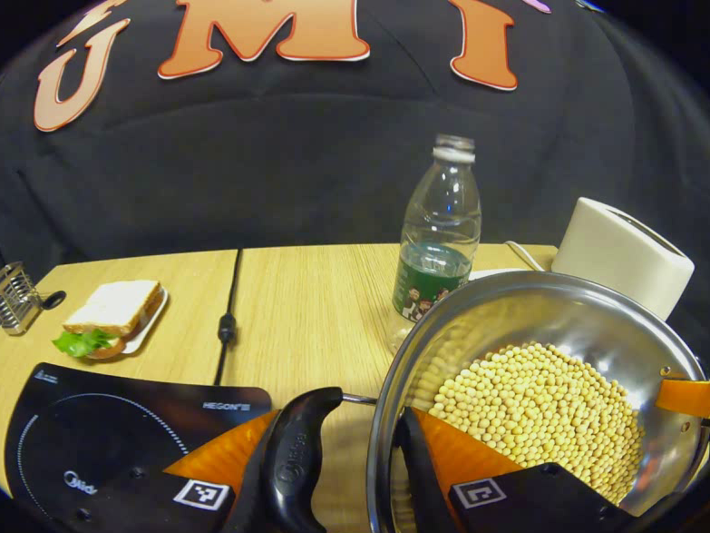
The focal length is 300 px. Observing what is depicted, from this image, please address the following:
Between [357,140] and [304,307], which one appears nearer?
[304,307]

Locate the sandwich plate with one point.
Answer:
(116,315)

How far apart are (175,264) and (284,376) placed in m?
0.316

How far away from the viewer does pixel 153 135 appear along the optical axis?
1.128 ft

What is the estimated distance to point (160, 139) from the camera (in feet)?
1.155

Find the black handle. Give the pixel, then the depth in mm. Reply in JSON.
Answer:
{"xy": [295, 465], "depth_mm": 79}

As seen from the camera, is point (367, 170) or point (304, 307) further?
point (367, 170)

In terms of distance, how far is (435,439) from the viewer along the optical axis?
0.097 metres

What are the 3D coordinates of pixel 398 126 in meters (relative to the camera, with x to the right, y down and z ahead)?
(0.073, -0.257, 0.410)

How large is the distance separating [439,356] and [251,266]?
33.7cm

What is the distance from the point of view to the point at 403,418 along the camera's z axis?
118 mm

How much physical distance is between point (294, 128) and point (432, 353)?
402 millimetres

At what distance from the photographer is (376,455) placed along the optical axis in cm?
9.1

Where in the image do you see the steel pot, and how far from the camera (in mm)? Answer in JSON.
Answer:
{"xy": [556, 329], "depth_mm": 204}

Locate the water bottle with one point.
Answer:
(438, 238)

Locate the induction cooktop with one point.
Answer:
(121, 419)

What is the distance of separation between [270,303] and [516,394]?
29.6cm

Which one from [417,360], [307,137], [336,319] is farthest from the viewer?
[307,137]

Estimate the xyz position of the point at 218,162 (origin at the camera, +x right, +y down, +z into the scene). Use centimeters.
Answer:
(-21.9, -19.7, 40.3)

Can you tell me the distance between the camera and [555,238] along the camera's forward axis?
598 millimetres

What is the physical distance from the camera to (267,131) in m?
0.387

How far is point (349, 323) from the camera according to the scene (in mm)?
328
